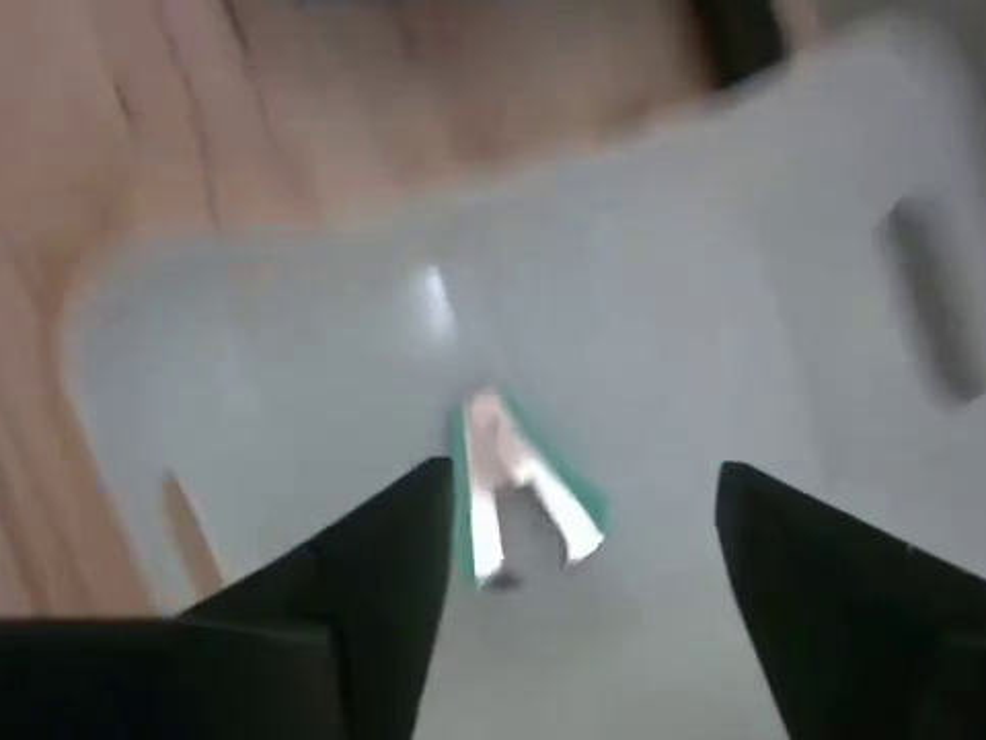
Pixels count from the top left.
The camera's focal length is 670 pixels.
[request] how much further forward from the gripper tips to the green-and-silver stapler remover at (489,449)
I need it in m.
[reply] Something like 0.086 meters.
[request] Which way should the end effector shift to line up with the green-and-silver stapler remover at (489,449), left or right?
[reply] Should be left.
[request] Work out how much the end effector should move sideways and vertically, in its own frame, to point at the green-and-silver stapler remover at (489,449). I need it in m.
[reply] It's 0.022 meters to the left and 0.037 meters down.
